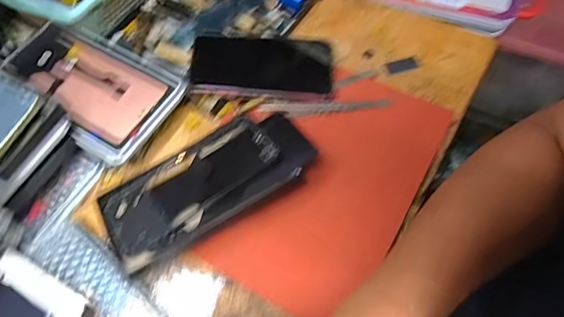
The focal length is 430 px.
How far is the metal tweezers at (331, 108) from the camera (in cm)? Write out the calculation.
Edge pixels: (255, 108), (388, 106)
True span across the view ≈ 13.6 cm
Apparent span = √((388 − 255)² + (108 − 106)²) = 133 px
Depth = focal length × true span / apparent span = 430 × 13.6 / 133 = 44.0 cm
